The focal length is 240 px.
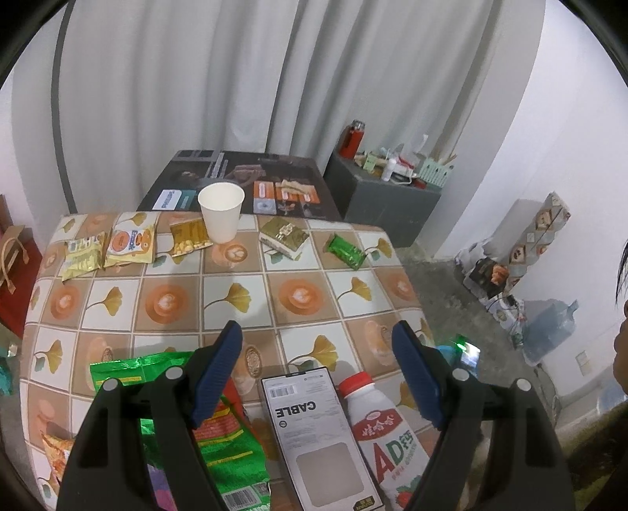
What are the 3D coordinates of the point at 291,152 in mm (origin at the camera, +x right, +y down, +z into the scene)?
(-96, -479, 943)

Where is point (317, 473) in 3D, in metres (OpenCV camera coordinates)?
(0.003, 0.196, 0.165)

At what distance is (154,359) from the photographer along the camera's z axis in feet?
0.623

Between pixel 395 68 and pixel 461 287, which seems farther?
pixel 461 287

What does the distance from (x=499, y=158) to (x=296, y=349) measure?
4.302ft

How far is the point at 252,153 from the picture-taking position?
2.549 feet

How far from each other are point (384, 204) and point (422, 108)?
635 mm

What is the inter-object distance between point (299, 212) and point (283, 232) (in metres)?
0.203

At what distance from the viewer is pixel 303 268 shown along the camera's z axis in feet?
1.249

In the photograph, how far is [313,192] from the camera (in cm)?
66.6

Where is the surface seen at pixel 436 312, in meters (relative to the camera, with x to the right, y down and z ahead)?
(0.598, 0.226, 1.063)

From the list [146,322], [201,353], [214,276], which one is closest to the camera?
[201,353]

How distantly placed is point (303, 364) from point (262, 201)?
0.427 metres

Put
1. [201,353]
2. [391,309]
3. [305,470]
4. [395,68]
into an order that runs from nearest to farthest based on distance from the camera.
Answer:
[201,353]
[305,470]
[391,309]
[395,68]

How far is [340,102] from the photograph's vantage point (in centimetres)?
83.5

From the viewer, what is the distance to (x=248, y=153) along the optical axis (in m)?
0.768

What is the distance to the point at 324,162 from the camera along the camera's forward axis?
41.17 inches

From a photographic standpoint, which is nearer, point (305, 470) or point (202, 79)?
point (305, 470)

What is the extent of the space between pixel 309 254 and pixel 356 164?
0.774m

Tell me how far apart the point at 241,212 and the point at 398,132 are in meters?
1.031

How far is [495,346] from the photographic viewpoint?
39.31 inches

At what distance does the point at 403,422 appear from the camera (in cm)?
19.6
